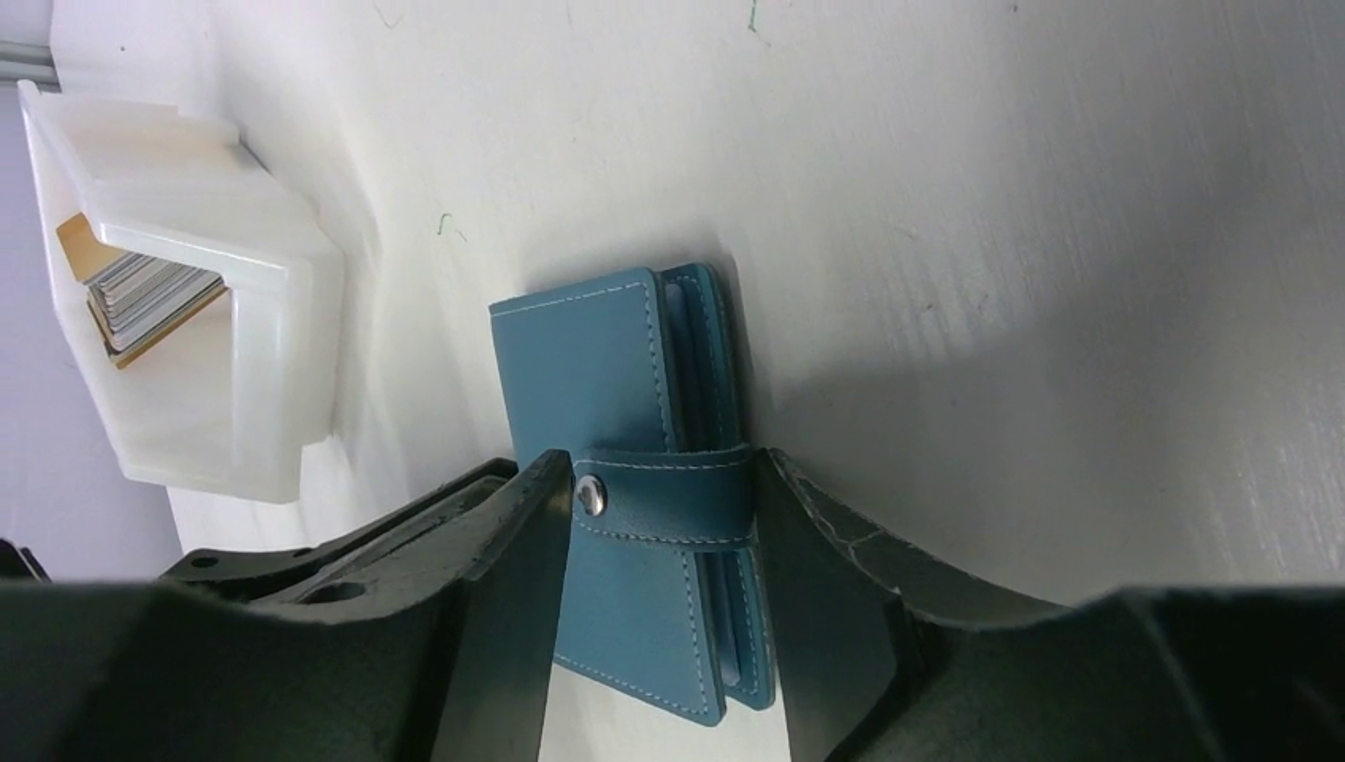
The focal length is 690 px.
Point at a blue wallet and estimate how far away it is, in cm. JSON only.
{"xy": [614, 357], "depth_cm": 15.5}
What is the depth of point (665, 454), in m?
0.14
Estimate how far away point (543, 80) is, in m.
0.18
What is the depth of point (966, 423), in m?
0.12
